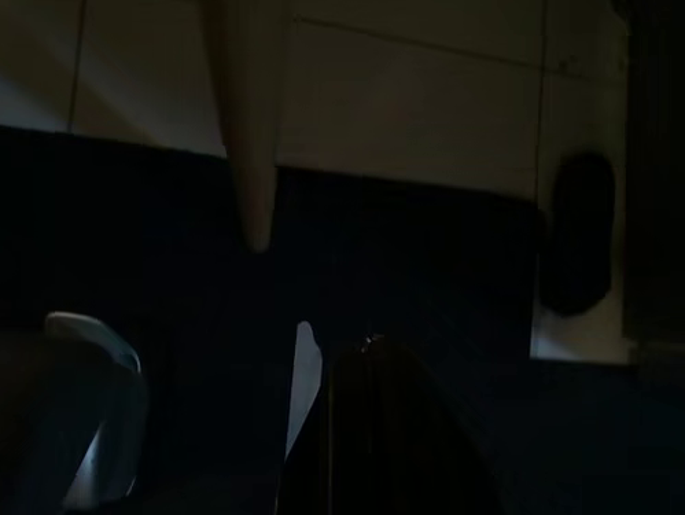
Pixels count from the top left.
[INFO] the surface at (526, 46) distance to camera (cm): 70.2
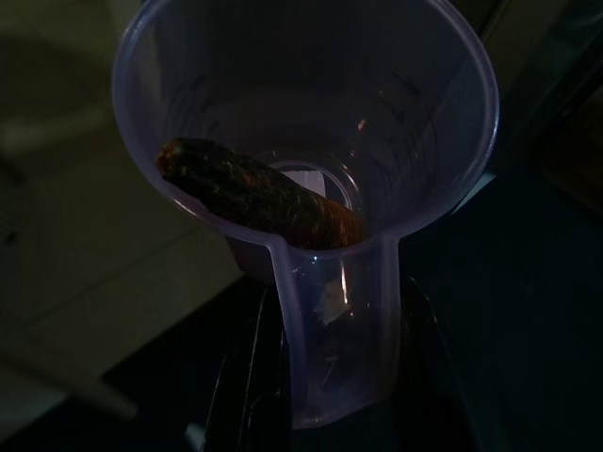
[INFO] the surface at (204, 300) distance to camera (cm): 80.8
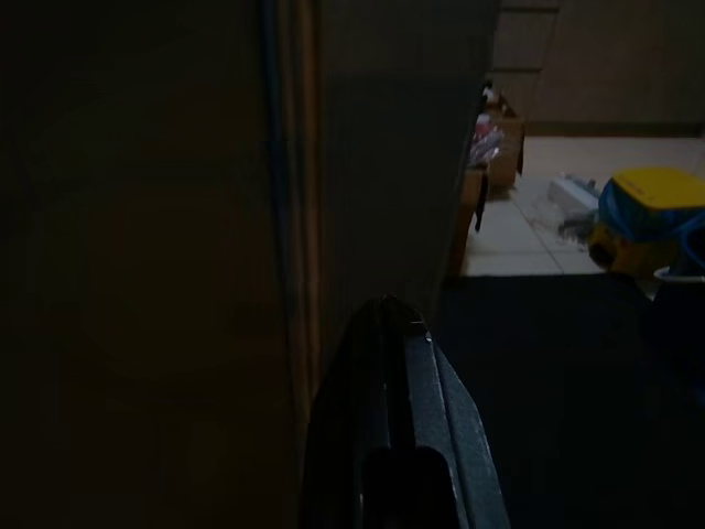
[INFO] the surface at (387, 305) distance to camera (cm): 9.2
